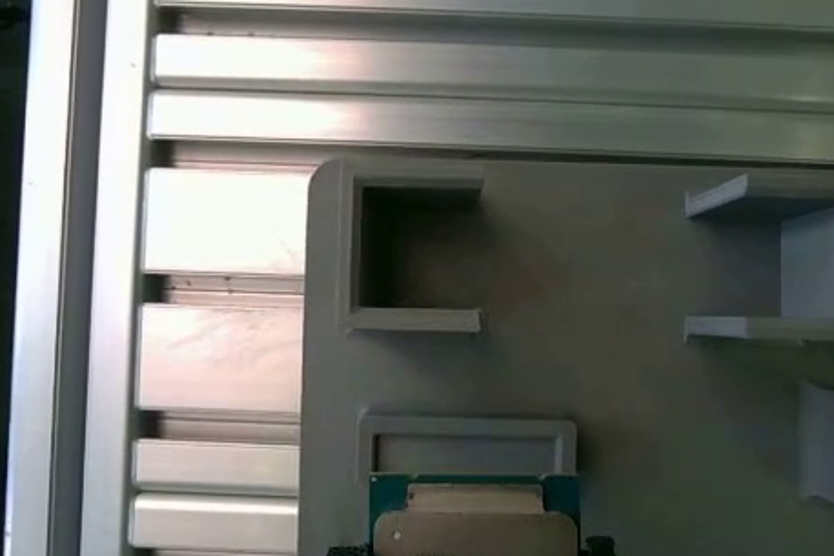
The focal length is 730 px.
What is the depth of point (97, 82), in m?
0.22
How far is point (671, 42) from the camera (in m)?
0.21
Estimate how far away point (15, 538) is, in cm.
21.0
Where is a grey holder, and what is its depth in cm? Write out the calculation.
Pixel: (827, 226)
Edge pixels: (784, 177), (784, 339)
Apparent span = 339 − 177 = 162 px
True span ≈ 3.8 cm
Distance = focal length × true span / apparent span = 730 × 3.8 / 162 = 17.1 cm
